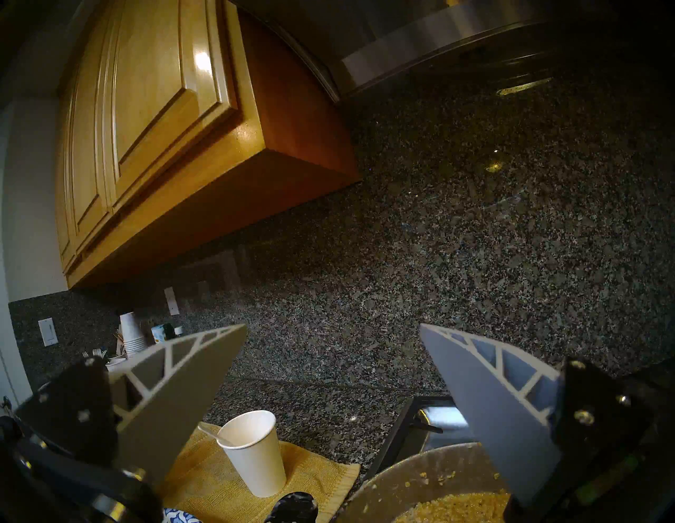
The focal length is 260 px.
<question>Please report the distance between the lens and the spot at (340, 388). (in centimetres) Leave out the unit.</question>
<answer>61.0</answer>
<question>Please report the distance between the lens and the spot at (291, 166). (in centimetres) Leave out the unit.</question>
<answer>35.2</answer>
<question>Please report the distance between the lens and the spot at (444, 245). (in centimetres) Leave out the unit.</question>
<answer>45.9</answer>
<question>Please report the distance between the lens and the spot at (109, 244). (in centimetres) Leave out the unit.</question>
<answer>56.0</answer>
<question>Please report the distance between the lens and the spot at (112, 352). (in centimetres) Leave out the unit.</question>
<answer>103.7</answer>
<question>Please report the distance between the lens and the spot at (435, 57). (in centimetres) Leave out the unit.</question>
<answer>37.5</answer>
